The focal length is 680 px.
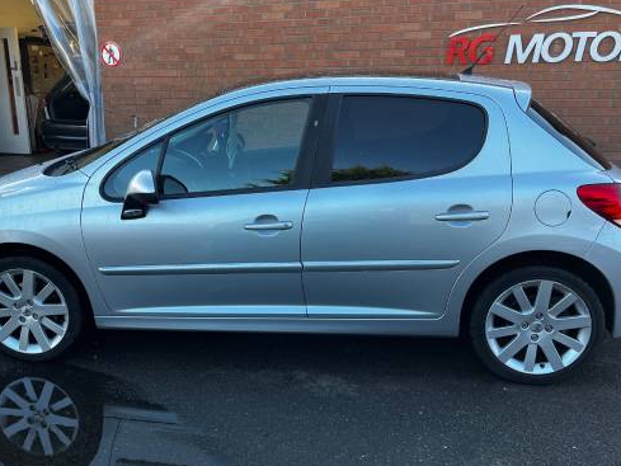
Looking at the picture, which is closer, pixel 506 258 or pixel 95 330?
pixel 506 258

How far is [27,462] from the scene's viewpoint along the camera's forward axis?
3.17 metres

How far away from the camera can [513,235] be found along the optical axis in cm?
365

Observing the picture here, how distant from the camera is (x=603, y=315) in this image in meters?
3.76

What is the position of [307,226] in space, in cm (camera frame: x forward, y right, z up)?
(373, -1, 4)

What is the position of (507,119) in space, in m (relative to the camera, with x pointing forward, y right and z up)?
(3.76, 1.08, 0.62)

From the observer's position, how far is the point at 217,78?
7.97 metres

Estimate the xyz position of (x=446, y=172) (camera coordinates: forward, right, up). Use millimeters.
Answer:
(3730, 740, 333)

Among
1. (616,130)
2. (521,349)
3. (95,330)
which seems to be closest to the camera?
(521,349)

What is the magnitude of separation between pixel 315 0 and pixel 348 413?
5.21 meters

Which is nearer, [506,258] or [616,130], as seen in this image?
[506,258]

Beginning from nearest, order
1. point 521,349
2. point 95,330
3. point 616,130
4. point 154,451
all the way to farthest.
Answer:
point 154,451
point 521,349
point 95,330
point 616,130

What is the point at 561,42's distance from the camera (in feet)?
22.6

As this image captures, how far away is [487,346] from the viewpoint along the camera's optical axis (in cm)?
386

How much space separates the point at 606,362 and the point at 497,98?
1.76 meters

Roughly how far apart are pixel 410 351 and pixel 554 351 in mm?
907

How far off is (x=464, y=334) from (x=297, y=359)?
1.02m

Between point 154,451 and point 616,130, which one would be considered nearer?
point 154,451

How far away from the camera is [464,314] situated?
3.94 m

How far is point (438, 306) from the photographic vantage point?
12.6 ft

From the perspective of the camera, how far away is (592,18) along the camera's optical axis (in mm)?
6765

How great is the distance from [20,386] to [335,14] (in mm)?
5208

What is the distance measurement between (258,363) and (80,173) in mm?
1582
